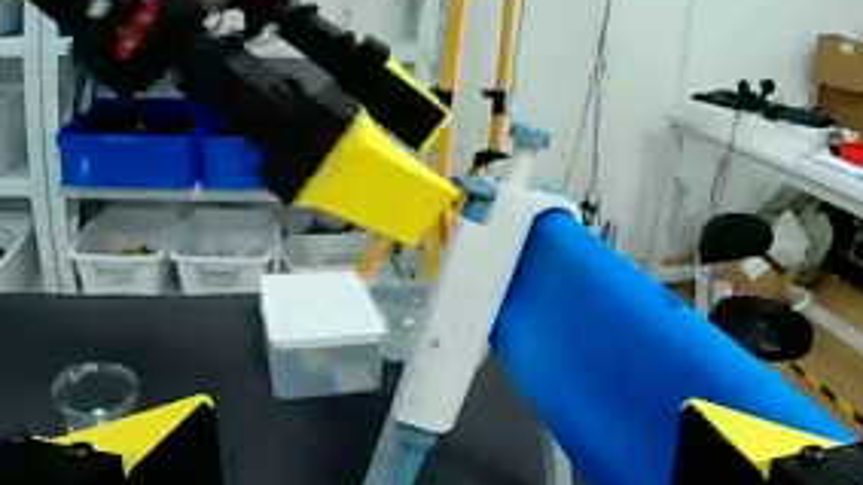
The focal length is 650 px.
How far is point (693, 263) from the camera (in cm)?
284.8
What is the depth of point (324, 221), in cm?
228.7
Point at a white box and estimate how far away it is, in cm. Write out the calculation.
Location: (321, 315)
Endpoints: (265, 338), (384, 331)
Span in pixels = √((384 - 265)² + (338 - 331)²) = 119 px
True span ≈ 10.4 cm
Depth = focal length · true span / span in pixels = 650 · 10.4 / 119 = 56.8 cm
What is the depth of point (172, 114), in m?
2.04
